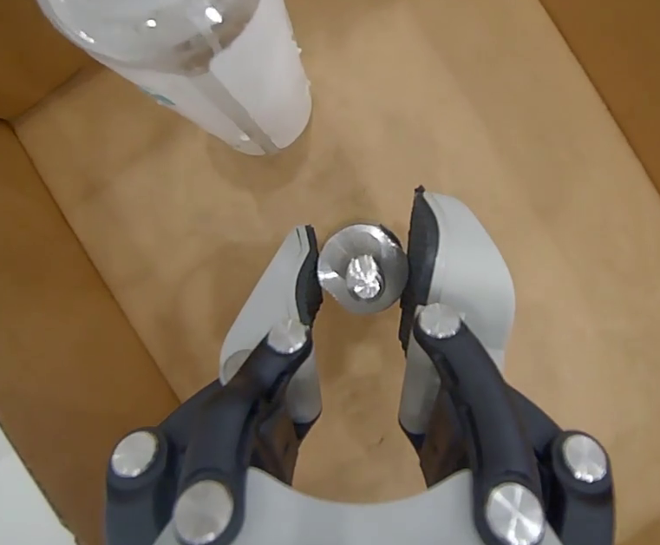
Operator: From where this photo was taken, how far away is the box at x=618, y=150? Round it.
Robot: 6 inches
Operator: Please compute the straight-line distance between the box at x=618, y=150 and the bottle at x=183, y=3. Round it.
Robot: 6 inches
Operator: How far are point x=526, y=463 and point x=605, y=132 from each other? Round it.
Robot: 6 inches
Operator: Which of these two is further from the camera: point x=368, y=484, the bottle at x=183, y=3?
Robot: point x=368, y=484
